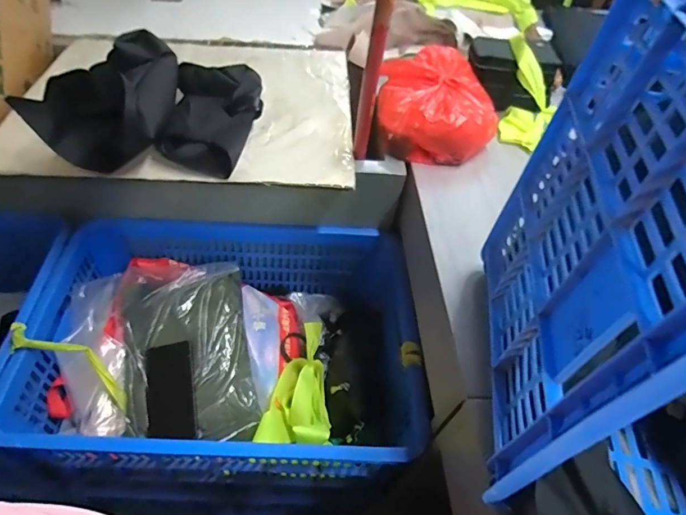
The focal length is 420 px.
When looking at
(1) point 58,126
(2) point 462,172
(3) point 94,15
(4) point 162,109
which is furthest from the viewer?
(3) point 94,15

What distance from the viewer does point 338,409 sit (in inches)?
29.95

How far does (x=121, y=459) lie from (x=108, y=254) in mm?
368

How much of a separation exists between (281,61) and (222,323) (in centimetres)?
57.1

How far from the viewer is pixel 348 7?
104.5cm

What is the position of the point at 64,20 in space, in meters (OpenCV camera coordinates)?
(-0.657, -0.558, 0.949)

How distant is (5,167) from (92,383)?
377 mm

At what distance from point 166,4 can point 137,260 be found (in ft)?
2.38

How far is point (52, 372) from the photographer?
0.65 meters

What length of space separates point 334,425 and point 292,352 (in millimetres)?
163

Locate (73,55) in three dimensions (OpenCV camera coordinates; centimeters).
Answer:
(-57.4, -43.1, 86.1)

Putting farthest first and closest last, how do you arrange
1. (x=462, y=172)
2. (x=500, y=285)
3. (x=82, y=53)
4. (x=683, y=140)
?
(x=82, y=53), (x=462, y=172), (x=500, y=285), (x=683, y=140)

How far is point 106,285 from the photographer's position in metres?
0.79

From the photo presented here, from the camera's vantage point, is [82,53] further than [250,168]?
Yes

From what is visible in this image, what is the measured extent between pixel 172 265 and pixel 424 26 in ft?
2.47

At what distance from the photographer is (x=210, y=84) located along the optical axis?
74.3 centimetres

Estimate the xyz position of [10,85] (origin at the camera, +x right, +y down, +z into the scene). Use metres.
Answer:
(-0.603, -0.312, 0.723)

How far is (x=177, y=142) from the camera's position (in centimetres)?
67.4

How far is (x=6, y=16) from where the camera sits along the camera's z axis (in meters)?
0.69

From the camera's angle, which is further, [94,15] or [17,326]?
[94,15]

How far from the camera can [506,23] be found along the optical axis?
40.85 inches

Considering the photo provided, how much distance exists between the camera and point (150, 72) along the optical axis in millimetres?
649

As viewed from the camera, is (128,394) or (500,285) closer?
(500,285)
